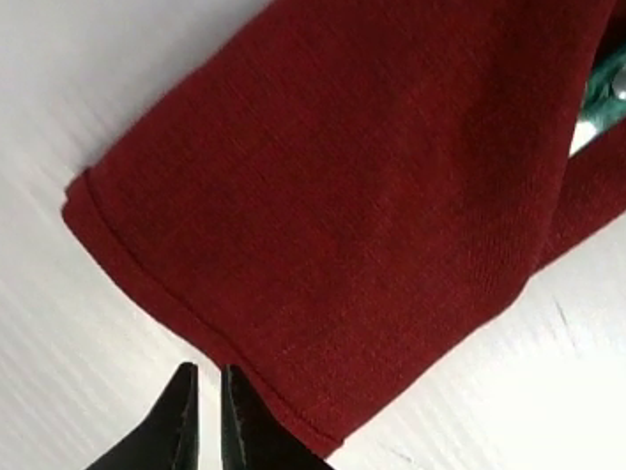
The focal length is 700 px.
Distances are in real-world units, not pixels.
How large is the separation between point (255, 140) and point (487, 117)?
0.049m

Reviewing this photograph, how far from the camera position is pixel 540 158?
0.509 ft

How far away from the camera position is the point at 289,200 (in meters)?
0.162

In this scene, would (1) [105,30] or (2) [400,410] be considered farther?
(2) [400,410]

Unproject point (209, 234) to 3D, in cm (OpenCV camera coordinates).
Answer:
(-2.5, 0.0, 16.3)

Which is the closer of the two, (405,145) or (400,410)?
(405,145)

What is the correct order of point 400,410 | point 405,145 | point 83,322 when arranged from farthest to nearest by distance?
1. point 400,410
2. point 83,322
3. point 405,145

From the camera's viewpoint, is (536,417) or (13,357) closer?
(13,357)

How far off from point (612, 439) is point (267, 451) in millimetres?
173

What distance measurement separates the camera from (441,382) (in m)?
0.216

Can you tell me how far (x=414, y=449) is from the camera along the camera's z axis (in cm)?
22.4

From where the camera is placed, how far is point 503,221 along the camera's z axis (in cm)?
16.2

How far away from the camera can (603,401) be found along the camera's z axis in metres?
0.224

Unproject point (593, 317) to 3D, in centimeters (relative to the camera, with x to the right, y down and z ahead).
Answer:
(8.1, 2.4, 21.2)

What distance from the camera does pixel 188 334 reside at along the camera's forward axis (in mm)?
174

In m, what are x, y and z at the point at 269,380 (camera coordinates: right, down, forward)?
(-0.011, 0.038, 0.178)

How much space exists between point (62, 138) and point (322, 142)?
0.070 metres

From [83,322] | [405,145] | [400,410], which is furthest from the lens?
[400,410]

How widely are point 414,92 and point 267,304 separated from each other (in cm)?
5.9

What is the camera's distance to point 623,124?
6.64 inches

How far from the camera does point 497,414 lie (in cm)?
22.2

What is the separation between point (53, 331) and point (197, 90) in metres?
0.087
